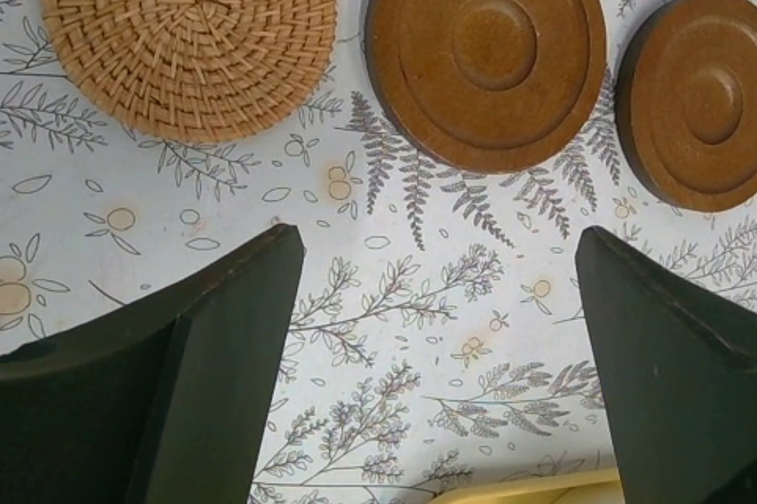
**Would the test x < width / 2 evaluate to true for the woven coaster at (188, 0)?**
yes

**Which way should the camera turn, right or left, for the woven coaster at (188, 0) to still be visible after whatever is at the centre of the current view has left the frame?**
left

